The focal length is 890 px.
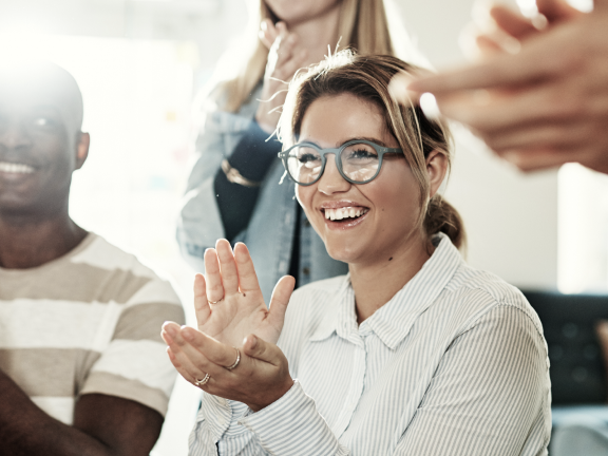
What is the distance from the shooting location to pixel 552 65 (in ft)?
1.64

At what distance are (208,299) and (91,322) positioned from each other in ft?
1.94

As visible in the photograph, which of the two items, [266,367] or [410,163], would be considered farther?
[410,163]

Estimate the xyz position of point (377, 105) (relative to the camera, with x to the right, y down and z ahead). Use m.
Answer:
(0.12, -0.19, 1.40)

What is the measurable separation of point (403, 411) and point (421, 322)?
0.46ft

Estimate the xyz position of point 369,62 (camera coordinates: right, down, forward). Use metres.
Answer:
(0.11, -0.27, 1.45)

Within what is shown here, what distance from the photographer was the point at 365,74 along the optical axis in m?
1.42

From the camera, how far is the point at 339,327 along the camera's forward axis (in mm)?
1430

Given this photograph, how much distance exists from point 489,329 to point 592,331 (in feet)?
11.3

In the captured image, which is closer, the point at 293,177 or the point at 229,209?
the point at 293,177

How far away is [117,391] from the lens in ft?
5.25

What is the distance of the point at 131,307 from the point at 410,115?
27.0 inches

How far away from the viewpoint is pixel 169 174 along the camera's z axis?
418 centimetres

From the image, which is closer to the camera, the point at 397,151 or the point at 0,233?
the point at 397,151

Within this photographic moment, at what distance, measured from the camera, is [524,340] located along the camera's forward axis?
122cm

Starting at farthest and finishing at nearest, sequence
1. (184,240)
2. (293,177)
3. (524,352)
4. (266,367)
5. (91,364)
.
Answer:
(184,240) → (91,364) → (293,177) → (524,352) → (266,367)

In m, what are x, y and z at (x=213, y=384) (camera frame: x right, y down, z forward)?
(-0.11, 0.18, 1.03)

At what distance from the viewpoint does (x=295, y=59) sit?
6.34ft

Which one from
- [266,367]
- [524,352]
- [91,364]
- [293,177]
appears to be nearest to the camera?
[266,367]

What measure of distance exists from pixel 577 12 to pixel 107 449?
47.4 inches

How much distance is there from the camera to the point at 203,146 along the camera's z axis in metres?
2.02

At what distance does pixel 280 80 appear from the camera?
6.17 feet

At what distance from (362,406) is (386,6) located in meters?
1.10
